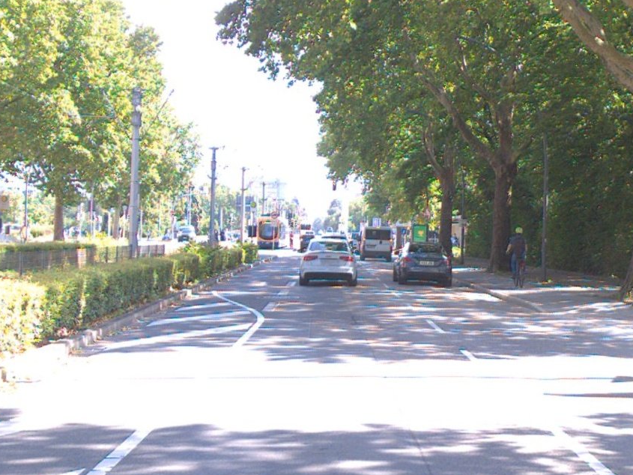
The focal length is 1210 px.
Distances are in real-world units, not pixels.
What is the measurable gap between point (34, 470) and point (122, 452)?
75 cm

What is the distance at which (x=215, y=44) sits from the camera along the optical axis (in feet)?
102

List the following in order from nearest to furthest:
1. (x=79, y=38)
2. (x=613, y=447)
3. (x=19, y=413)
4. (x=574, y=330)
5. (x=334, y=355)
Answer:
(x=613, y=447) → (x=19, y=413) → (x=334, y=355) → (x=574, y=330) → (x=79, y=38)

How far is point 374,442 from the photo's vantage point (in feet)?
29.9

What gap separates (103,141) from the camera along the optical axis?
79.5 meters

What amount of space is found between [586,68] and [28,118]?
4379cm

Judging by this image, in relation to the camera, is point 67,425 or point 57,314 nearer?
point 67,425

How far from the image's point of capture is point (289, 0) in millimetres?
31444

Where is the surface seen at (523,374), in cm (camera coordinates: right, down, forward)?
(244, 154, 1420)

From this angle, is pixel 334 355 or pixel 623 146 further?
pixel 623 146

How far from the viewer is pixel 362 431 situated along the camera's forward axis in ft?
31.8

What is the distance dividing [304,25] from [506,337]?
609 inches

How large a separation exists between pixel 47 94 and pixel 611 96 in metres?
45.6

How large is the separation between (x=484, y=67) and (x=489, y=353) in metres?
30.4

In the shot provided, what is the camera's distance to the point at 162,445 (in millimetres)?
8943

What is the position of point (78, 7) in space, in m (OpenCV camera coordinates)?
(-14.28, -13.19, 73.40)

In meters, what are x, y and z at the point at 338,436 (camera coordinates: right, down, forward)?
(0.18, 1.47, 9.40)

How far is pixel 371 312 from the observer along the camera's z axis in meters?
25.2

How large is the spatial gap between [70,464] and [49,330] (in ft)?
27.1

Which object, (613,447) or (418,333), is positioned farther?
(418,333)

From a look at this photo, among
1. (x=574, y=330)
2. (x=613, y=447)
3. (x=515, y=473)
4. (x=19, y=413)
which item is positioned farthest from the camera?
(x=574, y=330)

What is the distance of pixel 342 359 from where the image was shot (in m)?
15.5

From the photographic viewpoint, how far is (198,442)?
29.9 feet
